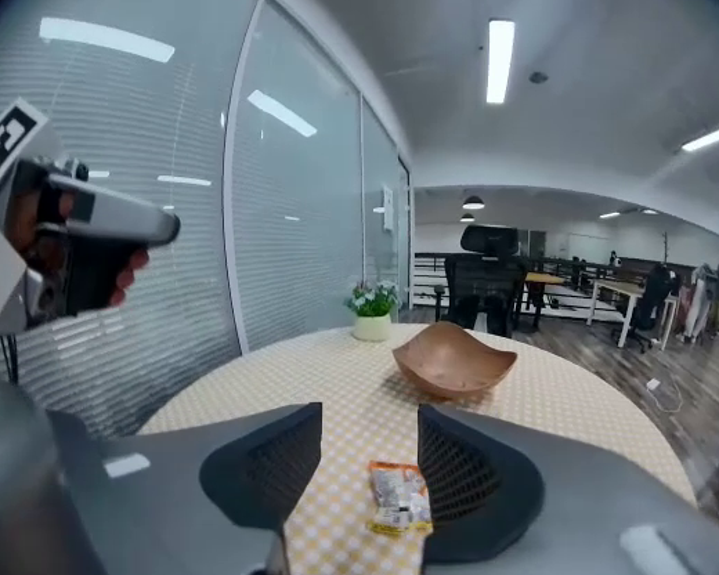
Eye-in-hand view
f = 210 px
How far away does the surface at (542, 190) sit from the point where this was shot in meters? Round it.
2.5
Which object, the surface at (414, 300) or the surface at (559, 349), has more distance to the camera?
surface at (414, 300)
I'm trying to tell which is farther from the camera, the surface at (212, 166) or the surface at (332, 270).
surface at (332, 270)
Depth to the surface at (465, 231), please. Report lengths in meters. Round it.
1.1
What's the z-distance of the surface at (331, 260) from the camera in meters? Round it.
1.2
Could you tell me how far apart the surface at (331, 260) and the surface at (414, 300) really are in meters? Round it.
2.8
